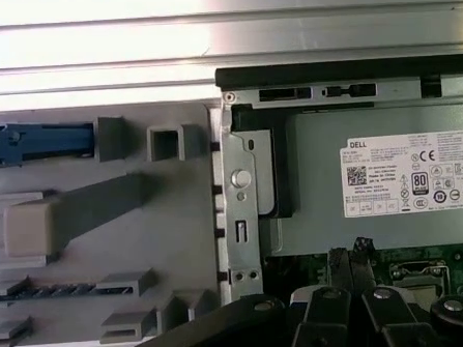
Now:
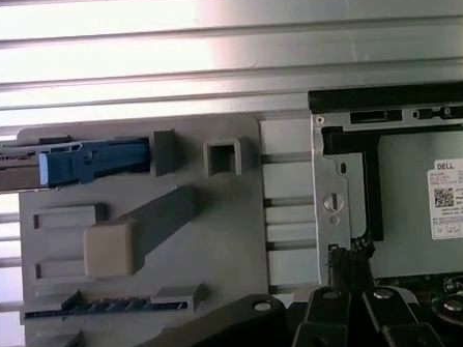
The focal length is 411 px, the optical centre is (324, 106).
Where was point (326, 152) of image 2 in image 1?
[234, 129]
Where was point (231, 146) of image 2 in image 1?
[174, 132]
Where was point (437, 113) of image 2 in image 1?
[346, 91]
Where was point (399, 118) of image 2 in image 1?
[308, 96]
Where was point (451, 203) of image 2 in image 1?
[363, 181]
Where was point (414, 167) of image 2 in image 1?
[327, 145]
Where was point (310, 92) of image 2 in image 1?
[218, 69]
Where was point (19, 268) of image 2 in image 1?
out of view
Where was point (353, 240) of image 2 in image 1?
[261, 217]
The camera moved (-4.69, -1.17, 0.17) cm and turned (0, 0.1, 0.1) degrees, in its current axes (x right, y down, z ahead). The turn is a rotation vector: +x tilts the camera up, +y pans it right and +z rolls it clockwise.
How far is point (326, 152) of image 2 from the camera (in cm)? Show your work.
Match in image 1: (234, 129)
Lens distortion: small
Without the rotation = (234, 129) rotated by (0, -0.1, -0.1) degrees = (233, 129)
Parallax in x = 233 - 326 = -93 px
Pixels from centre = 233 - 324 = -91 px
Depth = (focal length × move right - pixels from centre × move ahead) / parallax = (411 × (-4.69) - (-91) × 0.17) / (-93) = (-1927.59 - (-15.47)) / (-93) = -1912.12 / (-93) = 20.6 cm
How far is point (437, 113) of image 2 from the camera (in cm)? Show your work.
Match in image 1: (346, 91)
Lens distortion: small
Without the rotation = (346, 91) rotated by (0, -0.1, -0.1) degrees = (345, 91)
Parallax in x = 345 - 437 = -92 px
Pixels from centre = 345 - 324 = 21 px
Depth = (focal length × move right - pixels from centre × move ahead) / parallax = (411 × (-4.69) - 21 × 0.17) / (-92) = (-1927.59 - 3.57) / (-92) = -1931.16 / (-92) = 21.0 cm
